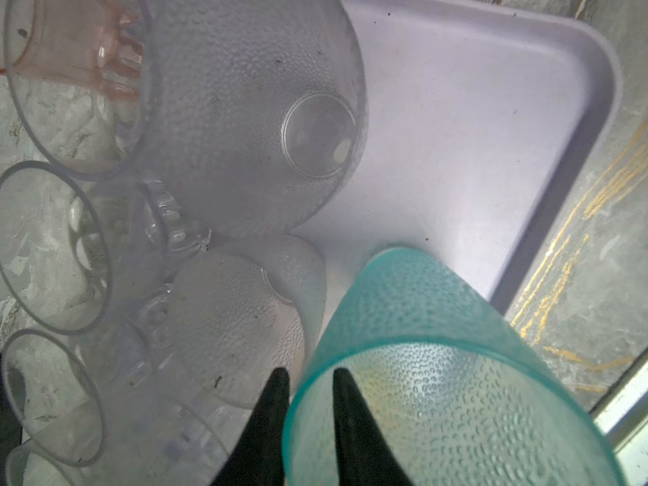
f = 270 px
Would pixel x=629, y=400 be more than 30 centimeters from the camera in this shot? no
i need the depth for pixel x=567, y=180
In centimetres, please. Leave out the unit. 14.2
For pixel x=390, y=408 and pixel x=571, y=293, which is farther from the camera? pixel x=571, y=293
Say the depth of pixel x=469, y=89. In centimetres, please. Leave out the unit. 14.3
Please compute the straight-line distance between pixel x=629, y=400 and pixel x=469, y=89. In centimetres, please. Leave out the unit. 18.2
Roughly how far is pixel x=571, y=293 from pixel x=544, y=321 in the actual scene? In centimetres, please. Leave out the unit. 2.0
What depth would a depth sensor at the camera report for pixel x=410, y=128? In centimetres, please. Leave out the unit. 15.4
